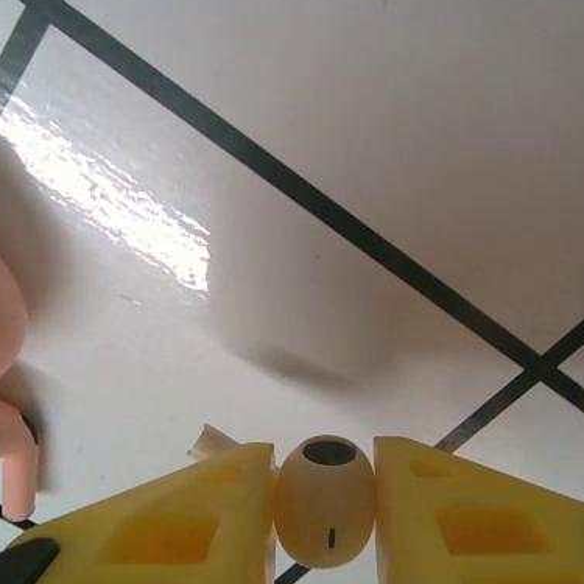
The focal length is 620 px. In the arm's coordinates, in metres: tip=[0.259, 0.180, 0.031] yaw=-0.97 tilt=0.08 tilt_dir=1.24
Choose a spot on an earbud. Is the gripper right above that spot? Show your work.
Earbud: at (326, 497)
Spot straight below the gripper: (323, 471)
Gap right in the picture ≈ 0.001 m
Gap up in the picture ≈ 0.005 m (measured in the arm's xy plane; from this camera angle, the point appears below the landing spot)
Picture right, in the arm's axes = (cos(yaw), sin(yaw)) = (cos(-0.97), sin(-0.97)) = (0.565, -0.825)
Picture up, in the arm's axes = (-sin(yaw), cos(yaw)) = (0.825, 0.565)
Move = gap right × picture right + gap up × picture up = 0.001 × (0.565, -0.825) + 0.005 × (0.825, 0.565) = (0.005, 0.002) m
New position = tip + move = (0.259, 0.180) + (0.005, 0.002) = (0.264, 0.182) m
Distance to move = √(0.005² + 0.002²) = 0.005 m
Lined up (within 0.02 m)? 0.005 < 0.02, so yes
